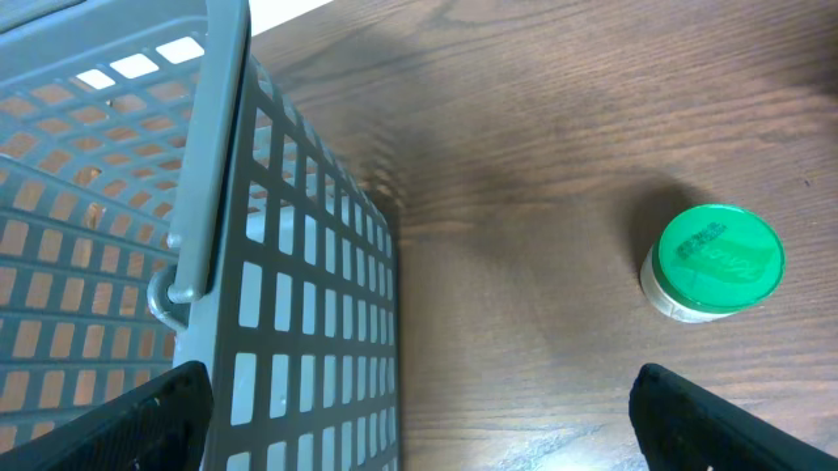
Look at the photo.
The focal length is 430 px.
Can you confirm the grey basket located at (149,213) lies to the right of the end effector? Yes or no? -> no
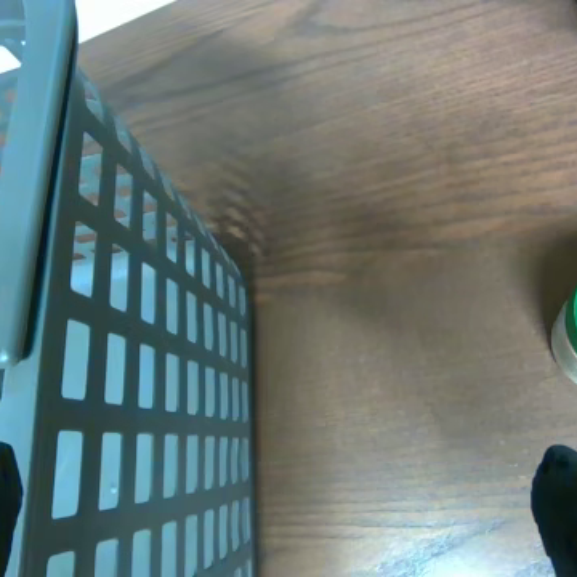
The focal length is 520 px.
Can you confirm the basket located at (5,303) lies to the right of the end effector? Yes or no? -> no
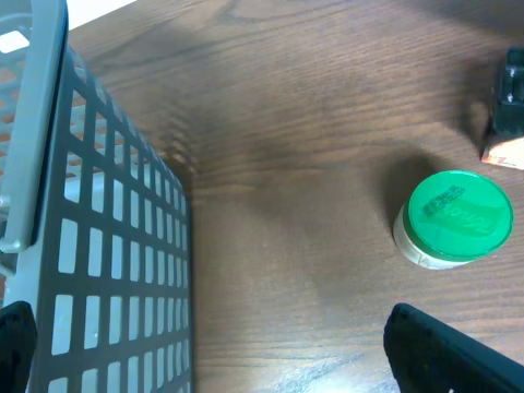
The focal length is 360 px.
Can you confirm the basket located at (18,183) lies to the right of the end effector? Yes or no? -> no
